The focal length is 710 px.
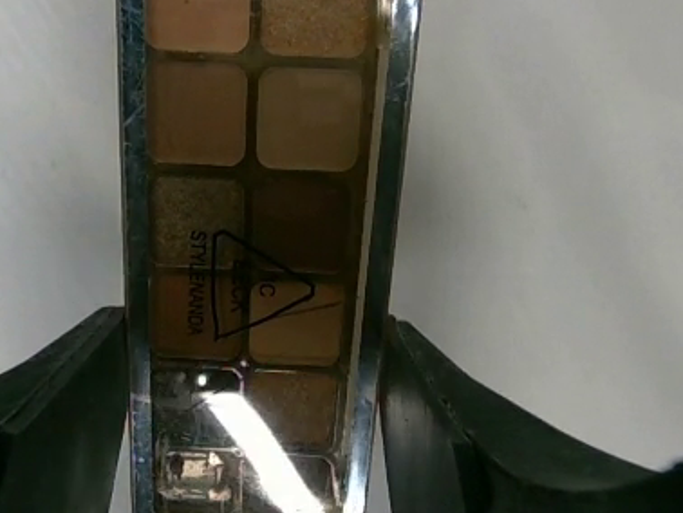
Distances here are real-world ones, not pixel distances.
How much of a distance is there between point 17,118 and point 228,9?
0.059m

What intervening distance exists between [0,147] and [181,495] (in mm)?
85

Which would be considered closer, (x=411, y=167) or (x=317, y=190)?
(x=317, y=190)

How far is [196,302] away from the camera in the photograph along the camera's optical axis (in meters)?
0.136

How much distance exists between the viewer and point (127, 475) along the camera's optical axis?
183 mm

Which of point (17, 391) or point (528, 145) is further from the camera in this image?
point (528, 145)

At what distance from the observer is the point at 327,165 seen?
12.9cm

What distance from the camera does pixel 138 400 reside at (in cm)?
14.1

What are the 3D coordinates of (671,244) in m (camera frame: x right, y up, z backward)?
(0.082, 0.003, -0.183)

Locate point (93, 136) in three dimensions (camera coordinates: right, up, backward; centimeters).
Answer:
(-5.4, 2.6, -15.0)

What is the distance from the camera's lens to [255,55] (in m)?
0.121

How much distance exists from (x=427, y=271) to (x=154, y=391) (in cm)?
7.1

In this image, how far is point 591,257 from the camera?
181mm

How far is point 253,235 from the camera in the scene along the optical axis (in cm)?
13.2

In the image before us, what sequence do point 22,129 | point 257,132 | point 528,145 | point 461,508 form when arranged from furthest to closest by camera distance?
point 528,145 → point 22,129 → point 257,132 → point 461,508

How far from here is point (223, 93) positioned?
0.123 m

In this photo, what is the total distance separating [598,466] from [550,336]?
11.6 centimetres

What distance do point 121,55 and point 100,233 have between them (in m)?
0.052

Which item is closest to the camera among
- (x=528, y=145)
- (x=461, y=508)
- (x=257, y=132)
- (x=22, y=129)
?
(x=461, y=508)

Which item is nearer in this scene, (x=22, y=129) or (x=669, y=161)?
(x=22, y=129)

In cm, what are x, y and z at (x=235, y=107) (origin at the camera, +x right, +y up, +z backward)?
(-1.9, 2.6, -12.4)

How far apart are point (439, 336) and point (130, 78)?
0.101 metres

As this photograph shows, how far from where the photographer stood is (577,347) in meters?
0.190
